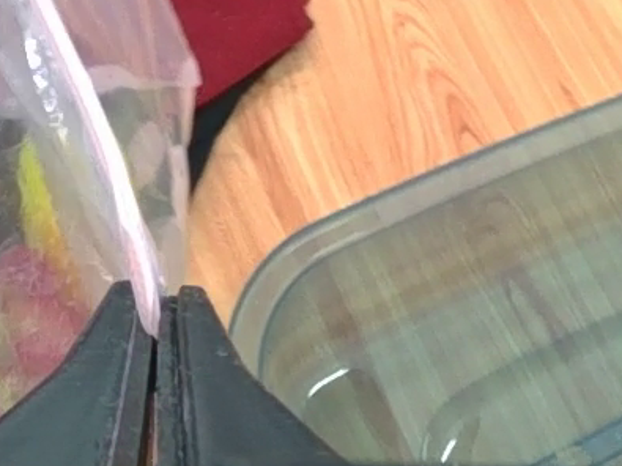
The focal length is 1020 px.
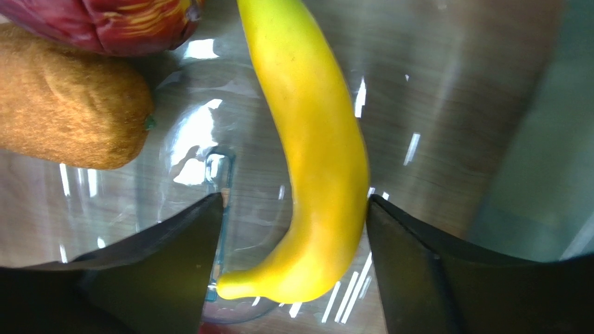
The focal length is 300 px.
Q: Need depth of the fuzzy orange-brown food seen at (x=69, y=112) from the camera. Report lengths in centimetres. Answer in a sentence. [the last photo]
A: The fuzzy orange-brown food seen at (x=69, y=112) lies at roughly 10.8 cm from the camera.
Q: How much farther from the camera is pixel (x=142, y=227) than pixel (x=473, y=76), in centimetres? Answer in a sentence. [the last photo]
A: The depth offset of pixel (x=142, y=227) relative to pixel (x=473, y=76) is 5.2 cm.
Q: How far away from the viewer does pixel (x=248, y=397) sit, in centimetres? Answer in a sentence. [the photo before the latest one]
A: From where the picture was taken, pixel (x=248, y=397) is about 10.1 cm away.
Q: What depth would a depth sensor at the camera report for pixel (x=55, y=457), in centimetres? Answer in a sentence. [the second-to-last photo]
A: The depth of pixel (x=55, y=457) is 8.4 cm.
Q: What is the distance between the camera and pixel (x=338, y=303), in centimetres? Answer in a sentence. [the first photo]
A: The camera depth at pixel (x=338, y=303) is 48.6 cm.
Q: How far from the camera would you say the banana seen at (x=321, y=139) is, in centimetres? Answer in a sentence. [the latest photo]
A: The banana seen at (x=321, y=139) lies at roughly 11.4 cm from the camera.
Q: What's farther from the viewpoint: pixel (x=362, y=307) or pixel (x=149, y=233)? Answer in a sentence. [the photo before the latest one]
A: Ranking pixel (x=362, y=307) and pixel (x=149, y=233) by depth, the farther comes out as pixel (x=362, y=307).
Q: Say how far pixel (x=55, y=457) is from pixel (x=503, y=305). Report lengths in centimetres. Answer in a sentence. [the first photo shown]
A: Pixel (x=503, y=305) lies at a distance from pixel (x=55, y=457) of about 43.9 cm.
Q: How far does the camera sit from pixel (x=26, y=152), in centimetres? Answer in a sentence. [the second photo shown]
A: Measured from the camera, pixel (x=26, y=152) is 12.0 cm away.
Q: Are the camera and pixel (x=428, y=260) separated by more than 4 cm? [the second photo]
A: yep
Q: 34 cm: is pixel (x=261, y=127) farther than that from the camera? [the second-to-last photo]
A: yep
